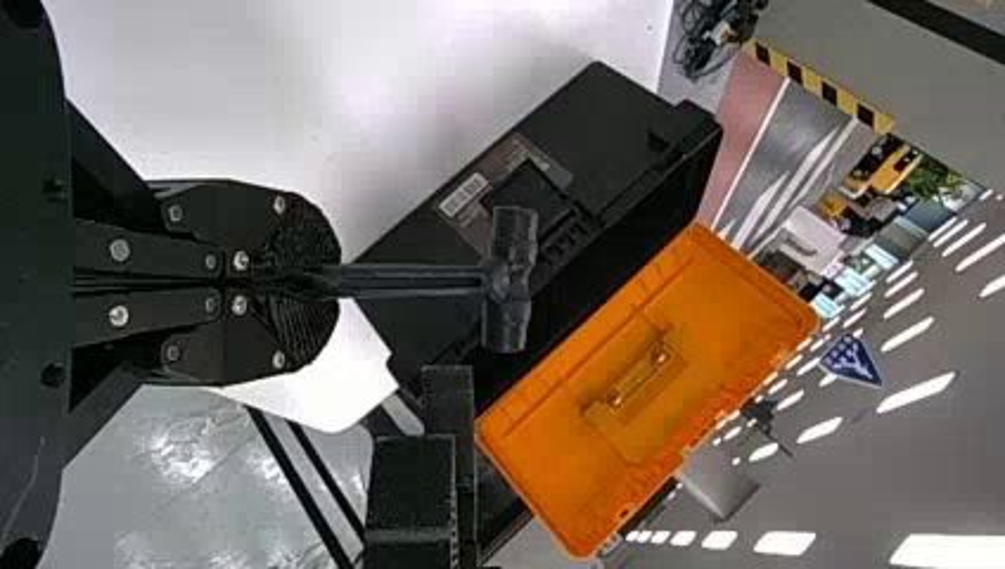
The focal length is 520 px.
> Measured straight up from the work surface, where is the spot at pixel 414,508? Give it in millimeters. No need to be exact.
256
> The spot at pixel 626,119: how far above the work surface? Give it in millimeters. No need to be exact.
77
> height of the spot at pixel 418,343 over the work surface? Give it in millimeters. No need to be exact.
115
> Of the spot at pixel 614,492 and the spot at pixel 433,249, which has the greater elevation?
spot at pixel 614,492
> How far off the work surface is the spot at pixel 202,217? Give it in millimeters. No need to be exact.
174
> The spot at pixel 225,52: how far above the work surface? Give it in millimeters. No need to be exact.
0
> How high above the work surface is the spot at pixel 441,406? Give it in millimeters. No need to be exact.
207
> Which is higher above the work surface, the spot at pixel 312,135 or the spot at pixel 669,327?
spot at pixel 669,327
